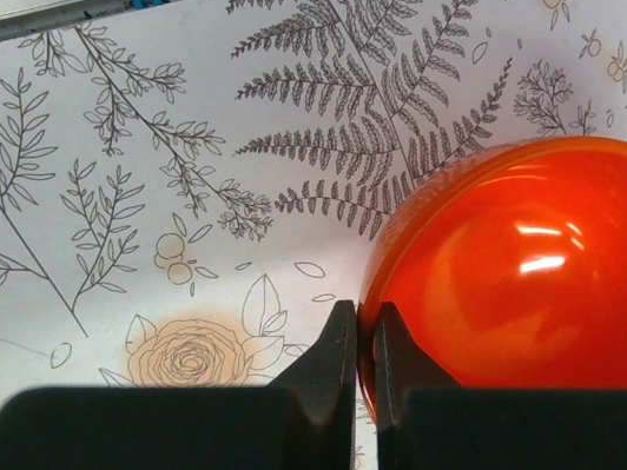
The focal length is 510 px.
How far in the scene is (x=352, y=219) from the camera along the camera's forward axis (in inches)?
7.40

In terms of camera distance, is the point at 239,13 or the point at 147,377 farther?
the point at 147,377

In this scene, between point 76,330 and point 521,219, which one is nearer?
point 521,219

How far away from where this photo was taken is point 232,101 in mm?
167

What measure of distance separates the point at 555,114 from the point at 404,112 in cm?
6.3

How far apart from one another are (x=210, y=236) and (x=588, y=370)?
0.451 ft

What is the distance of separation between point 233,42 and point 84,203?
69 mm

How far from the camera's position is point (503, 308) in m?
0.170

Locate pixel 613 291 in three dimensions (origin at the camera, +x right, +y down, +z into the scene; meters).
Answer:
(0.101, 0.019, 0.158)

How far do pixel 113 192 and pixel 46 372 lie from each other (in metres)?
0.070

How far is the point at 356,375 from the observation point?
8.8 cm

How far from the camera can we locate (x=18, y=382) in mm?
187

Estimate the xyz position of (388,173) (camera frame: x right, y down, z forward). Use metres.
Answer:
(0.028, -0.022, 0.184)

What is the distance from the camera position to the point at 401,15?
16.6 cm

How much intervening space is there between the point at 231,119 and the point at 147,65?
0.093 ft

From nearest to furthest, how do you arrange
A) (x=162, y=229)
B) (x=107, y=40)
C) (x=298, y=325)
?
(x=107, y=40)
(x=162, y=229)
(x=298, y=325)

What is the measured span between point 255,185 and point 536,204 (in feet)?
0.312

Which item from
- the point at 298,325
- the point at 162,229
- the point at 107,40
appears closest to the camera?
the point at 107,40

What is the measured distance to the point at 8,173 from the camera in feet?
0.537

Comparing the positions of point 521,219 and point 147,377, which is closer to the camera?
point 521,219

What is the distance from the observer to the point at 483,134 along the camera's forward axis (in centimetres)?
18.5

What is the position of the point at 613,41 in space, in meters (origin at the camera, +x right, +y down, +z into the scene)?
(0.115, -0.075, 0.181)

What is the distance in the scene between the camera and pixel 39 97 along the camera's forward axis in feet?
0.518
